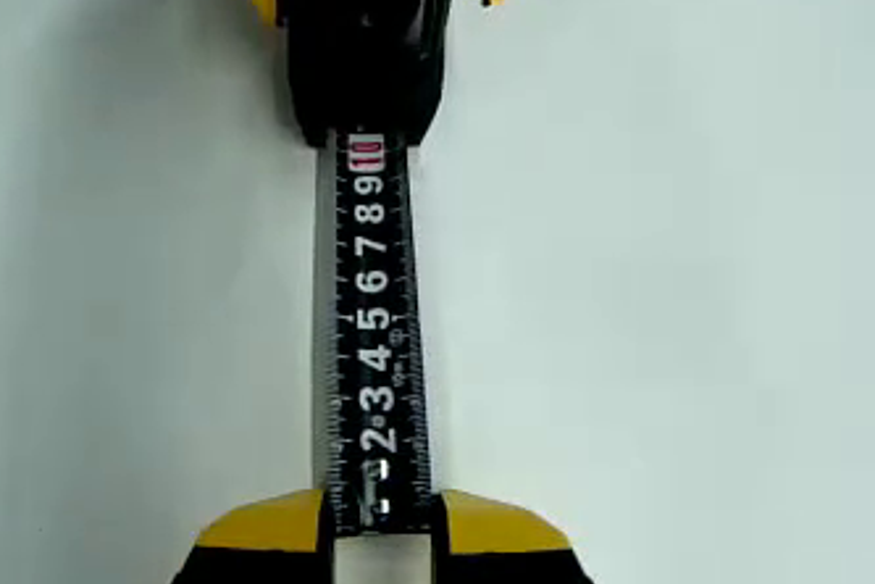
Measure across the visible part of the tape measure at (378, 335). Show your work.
Real size ≈ 2.0 cm
Edge pixels: (335, 335), (419, 335)
Apparent size = 419 - 335 = 84 px
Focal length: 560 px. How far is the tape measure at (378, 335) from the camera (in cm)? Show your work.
Depth = focal length · real size / apparent size = 560 · 2.0 / 84 = 13.3 cm
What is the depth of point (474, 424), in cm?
13.4
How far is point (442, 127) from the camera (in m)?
0.176
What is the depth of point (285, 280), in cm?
15.0
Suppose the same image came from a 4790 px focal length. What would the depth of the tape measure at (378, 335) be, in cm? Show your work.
Depth = focal length · real size / apparent size = 4790 · 2.0 / 84 = 114.0 cm
